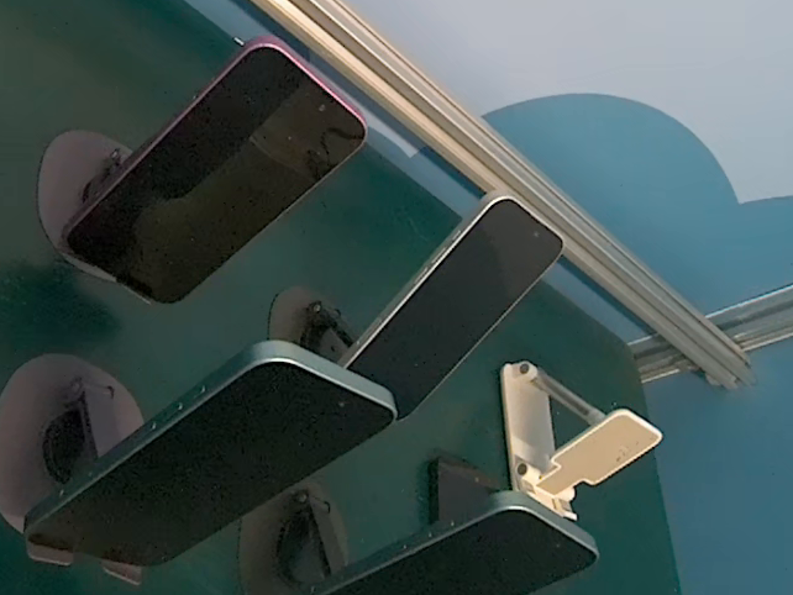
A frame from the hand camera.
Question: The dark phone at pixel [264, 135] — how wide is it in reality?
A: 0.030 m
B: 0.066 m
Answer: B

